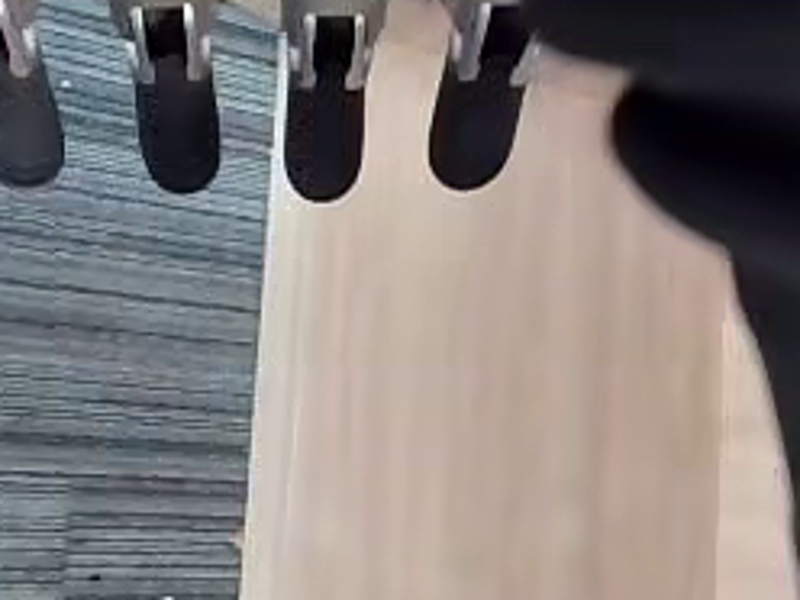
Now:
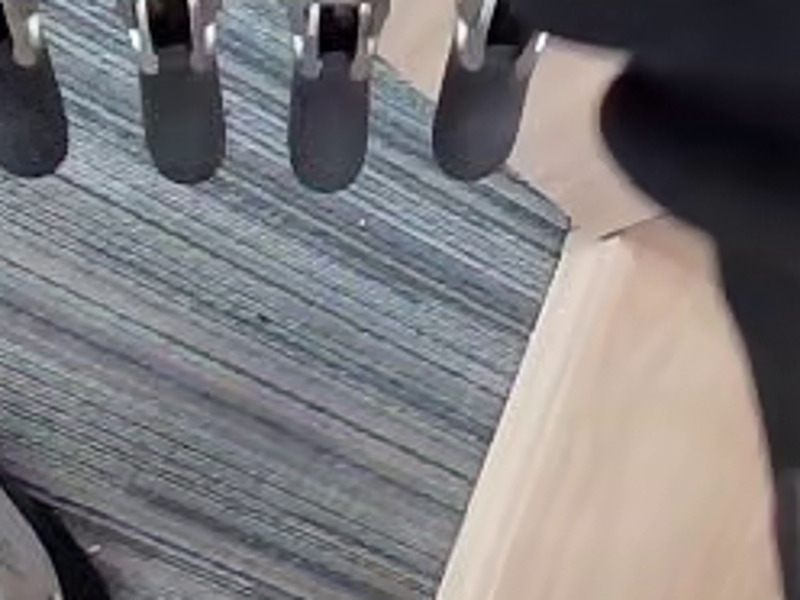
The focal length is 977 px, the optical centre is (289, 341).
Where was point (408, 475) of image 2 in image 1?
[191, 327]
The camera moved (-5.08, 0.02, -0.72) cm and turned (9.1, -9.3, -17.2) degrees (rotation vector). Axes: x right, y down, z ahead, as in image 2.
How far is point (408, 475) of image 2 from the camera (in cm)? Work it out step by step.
Match in image 1: (191, 327)
Lens distortion: small
With the camera's turn undone = (191, 327) rotated by (-9.1, 9.3, 17.2) degrees = (333, 476)
Shift in x = 333 − 408 = -75 px
Pixels from centre = 333 − 289 = 44 px
Depth = (focal length × move right − pixels from centre × move ahead) ÷ shift = (977 × (-5.08) − 44 × (-0.72)) ÷ (-75) = (-4963.16 − (-31.68)) ÷ (-75) = -4931.48 ÷ (-75) = 65.8 cm
